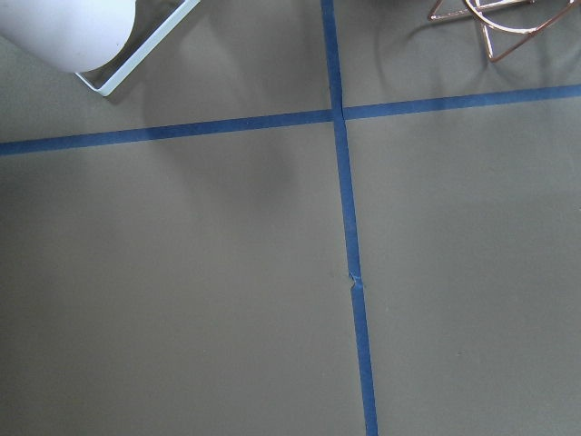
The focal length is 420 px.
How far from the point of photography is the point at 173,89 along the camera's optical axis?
335 mm

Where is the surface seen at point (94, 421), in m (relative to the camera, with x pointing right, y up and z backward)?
(-0.157, -0.161, -0.337)

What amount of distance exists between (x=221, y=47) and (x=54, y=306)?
0.804 feet

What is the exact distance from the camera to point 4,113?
13.09 inches

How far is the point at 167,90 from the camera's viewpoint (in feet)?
1.10

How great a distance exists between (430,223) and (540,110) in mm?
128

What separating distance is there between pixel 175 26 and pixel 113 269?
0.20 metres

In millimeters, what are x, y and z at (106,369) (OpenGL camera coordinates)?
(-147, -119, -337)

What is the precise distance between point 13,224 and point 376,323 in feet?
0.98

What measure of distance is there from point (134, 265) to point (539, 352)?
33.5 cm

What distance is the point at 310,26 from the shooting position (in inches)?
13.26

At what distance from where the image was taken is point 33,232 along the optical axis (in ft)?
1.10

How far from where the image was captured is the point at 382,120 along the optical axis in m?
0.34

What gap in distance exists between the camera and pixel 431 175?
34.0 centimetres

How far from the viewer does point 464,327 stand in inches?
13.48

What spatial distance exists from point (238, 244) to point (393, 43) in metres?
0.20

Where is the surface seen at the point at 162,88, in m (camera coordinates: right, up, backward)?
(-0.101, 0.105, -0.335)

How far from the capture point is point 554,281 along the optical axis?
34.3 centimetres
